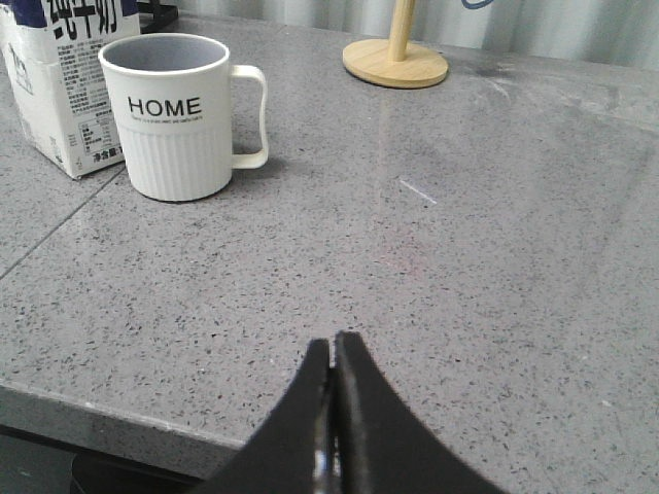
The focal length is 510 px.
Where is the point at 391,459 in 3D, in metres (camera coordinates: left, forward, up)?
(-0.009, 0.068, -0.030)

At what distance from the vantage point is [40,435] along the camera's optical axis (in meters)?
0.255

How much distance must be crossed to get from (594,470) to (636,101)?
49.9 centimetres

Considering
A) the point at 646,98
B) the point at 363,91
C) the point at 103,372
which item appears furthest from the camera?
the point at 646,98

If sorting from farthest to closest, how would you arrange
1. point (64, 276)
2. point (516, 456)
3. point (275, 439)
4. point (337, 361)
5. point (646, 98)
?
point (646, 98)
point (64, 276)
point (516, 456)
point (337, 361)
point (275, 439)

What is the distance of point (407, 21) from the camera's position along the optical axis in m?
0.573

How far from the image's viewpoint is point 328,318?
0.285m

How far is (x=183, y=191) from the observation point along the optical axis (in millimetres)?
359

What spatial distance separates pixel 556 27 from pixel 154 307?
0.673m

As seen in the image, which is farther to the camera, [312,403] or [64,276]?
[64,276]

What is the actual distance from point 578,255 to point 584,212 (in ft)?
0.198

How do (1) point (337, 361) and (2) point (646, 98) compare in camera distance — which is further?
(2) point (646, 98)

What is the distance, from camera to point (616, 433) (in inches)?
9.45

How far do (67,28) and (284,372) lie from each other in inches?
10.00

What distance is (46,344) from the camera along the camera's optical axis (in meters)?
0.259

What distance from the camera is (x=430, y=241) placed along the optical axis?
0.348 meters

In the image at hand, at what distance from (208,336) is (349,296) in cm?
8.4

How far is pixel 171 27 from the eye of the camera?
0.687 metres

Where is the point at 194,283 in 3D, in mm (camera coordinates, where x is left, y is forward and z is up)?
(78, 300, -29)

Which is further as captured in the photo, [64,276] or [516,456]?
[64,276]

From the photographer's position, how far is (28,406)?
241 mm

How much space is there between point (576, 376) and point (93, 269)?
0.277 metres

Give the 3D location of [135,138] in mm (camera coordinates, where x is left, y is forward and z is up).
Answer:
(125, 335, 63)
